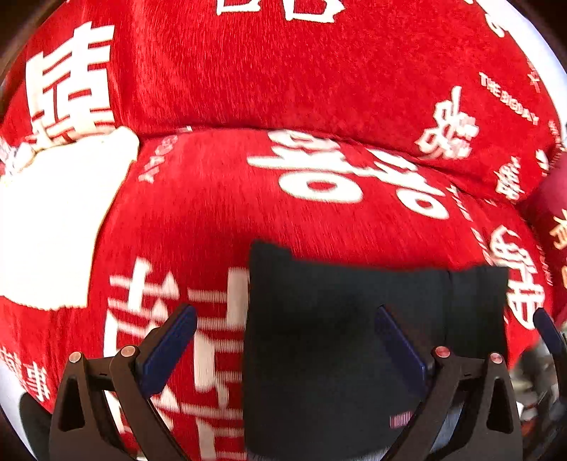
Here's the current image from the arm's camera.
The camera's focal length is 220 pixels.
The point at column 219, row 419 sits 14.3 cm from the camera.
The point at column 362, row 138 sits 37.1 cm from the camera.
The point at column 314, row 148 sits 35.7 cm from the camera.
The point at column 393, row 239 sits 26.8 cm from the camera.
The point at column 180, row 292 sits 19.2 cm from the camera.
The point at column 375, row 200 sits 30.2 cm from the camera.
